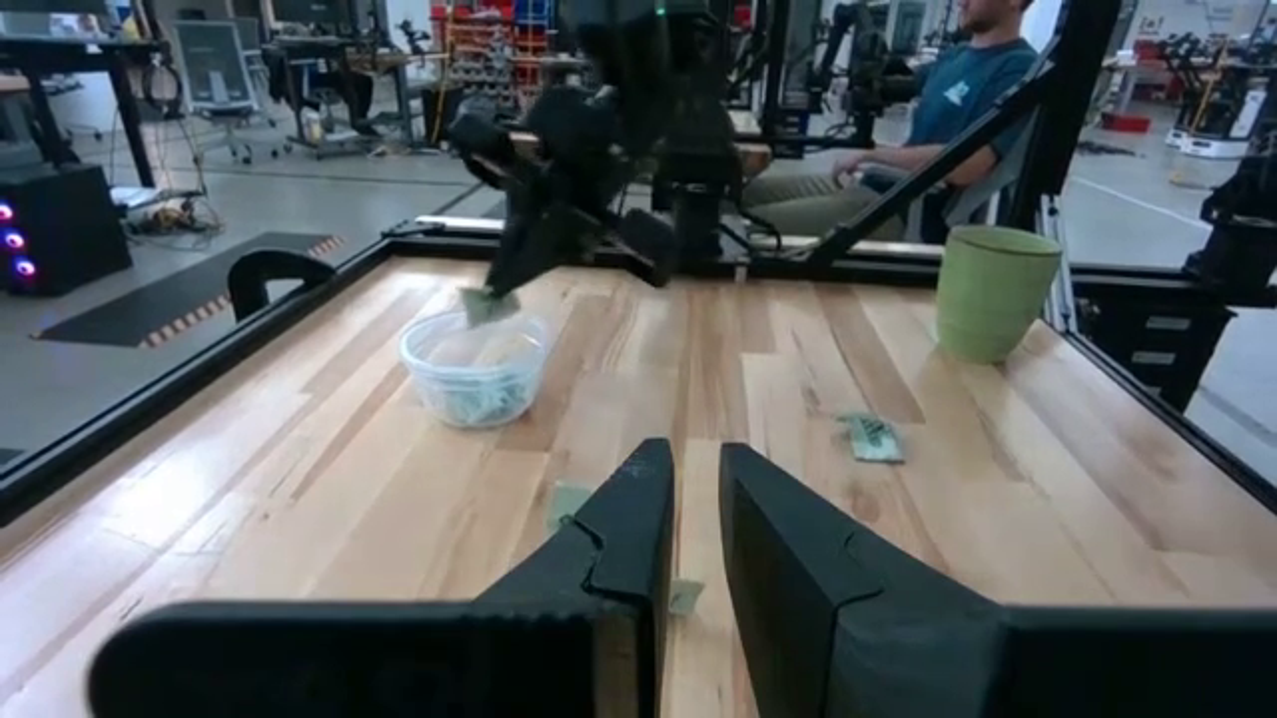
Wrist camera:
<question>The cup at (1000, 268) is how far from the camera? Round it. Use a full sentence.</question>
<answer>Looking through the camera, the cup at (1000, 268) is about 52 cm away.</answer>
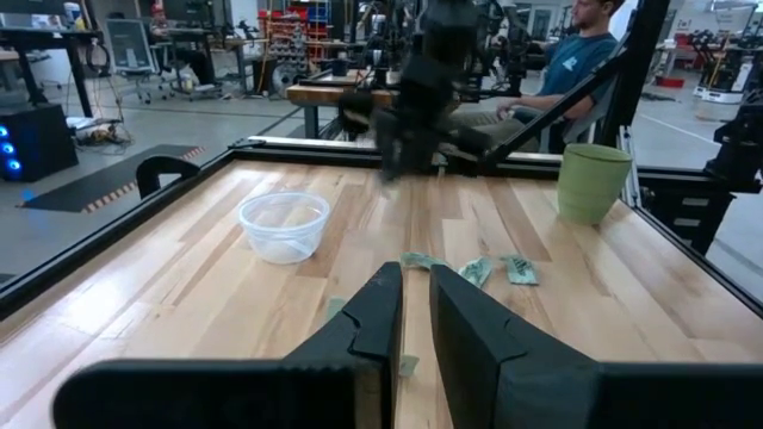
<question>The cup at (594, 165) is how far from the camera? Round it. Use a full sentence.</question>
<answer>Looking through the camera, the cup at (594, 165) is about 52 cm away.</answer>
